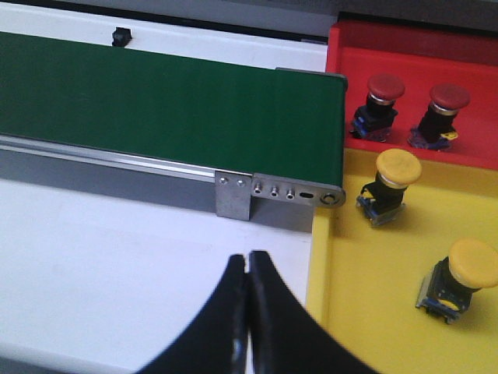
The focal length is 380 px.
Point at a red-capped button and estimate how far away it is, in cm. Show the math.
Position in the image: (384, 86)
Endpoints: (368, 86), (404, 86)
Apparent size = 404 − 368 = 36 px
True size ≈ 3.6 cm
Distance = focal length × true size ÷ apparent size = 380 × 3.6 ÷ 36 = 38.0 cm
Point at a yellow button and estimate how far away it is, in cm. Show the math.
Position in the image: (472, 259)
Endpoints: (473, 238), (473, 287)
Apparent size = 287 − 238 = 49 px
True size ≈ 3.6 cm
Distance = focal length × true size ÷ apparent size = 380 × 3.6 ÷ 49 = 27.9 cm
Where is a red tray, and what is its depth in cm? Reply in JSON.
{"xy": [426, 58], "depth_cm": 55.6}
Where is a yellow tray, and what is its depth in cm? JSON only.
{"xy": [369, 270], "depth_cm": 35.1}
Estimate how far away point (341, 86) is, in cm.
40.5
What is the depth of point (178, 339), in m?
0.071
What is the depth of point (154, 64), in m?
0.417
